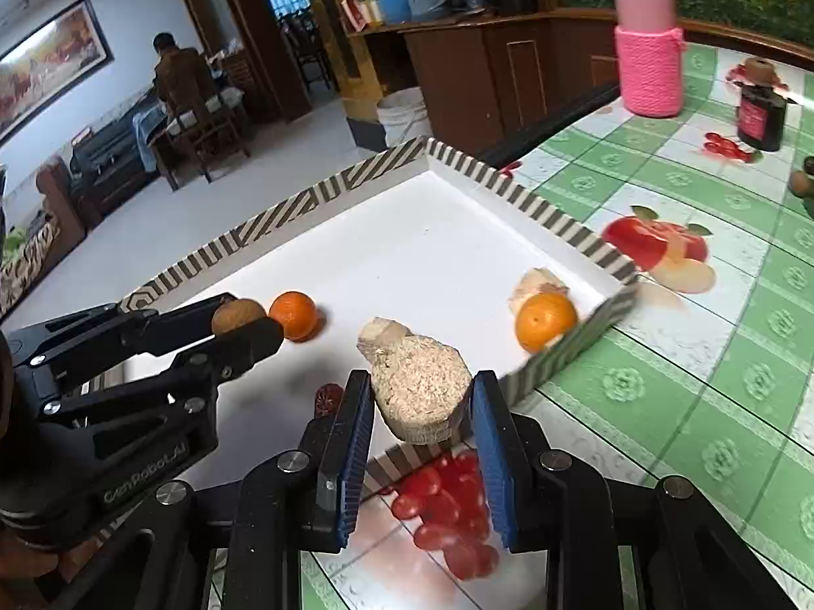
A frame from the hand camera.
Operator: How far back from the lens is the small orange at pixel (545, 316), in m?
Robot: Around 0.193 metres
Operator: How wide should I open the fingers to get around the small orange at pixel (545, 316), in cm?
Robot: Around 3.3 centimetres
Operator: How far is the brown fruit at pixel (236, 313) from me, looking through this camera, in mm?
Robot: Around 174 millimetres
